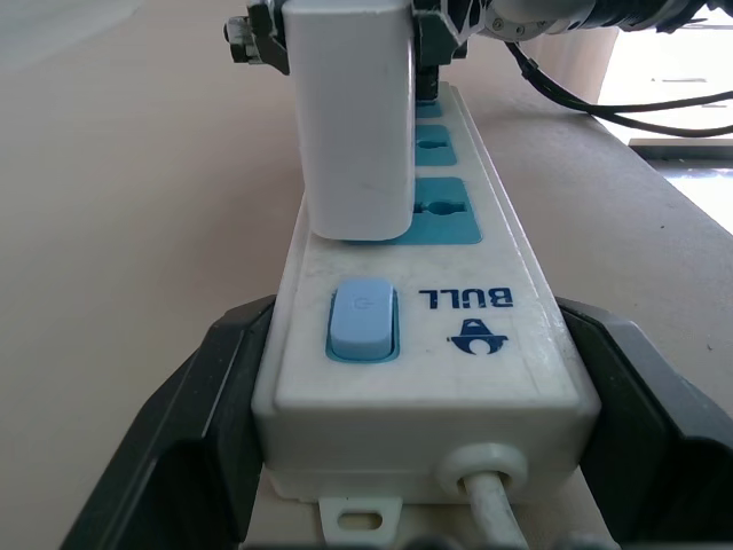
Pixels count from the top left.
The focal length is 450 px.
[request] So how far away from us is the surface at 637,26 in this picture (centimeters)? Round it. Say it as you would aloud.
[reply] twenty-three centimetres
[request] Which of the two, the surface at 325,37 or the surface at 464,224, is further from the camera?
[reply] the surface at 464,224
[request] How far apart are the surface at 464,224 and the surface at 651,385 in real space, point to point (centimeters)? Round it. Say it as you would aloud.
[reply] six centimetres
